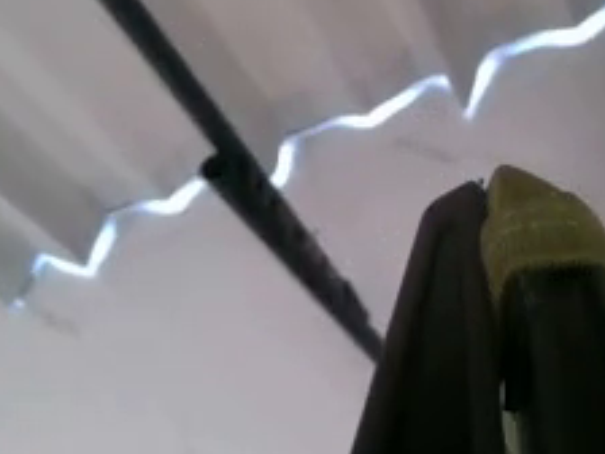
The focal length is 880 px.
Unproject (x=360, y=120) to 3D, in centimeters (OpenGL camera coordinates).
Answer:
(11.5, 19.8, -163.4)

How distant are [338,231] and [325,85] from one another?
10.61 inches

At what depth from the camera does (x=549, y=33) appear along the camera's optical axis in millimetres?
1545

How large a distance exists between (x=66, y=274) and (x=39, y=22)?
54.2 cm

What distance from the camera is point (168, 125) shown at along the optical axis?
62.06 inches

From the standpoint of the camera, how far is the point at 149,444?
4.759ft

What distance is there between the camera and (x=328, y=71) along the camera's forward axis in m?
1.56

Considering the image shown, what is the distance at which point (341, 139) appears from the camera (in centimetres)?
163.2

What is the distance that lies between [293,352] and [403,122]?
1.534ft

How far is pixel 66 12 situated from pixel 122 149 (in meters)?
0.31

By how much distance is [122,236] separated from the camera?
1723 millimetres

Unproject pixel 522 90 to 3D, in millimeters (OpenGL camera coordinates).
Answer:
(393, 241, -1517)

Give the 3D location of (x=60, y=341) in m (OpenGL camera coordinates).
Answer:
(-0.426, -0.208, -1.647)

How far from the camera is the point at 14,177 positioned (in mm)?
1587

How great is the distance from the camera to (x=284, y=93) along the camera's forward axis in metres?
1.59

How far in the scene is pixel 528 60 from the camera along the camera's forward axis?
1.54 m
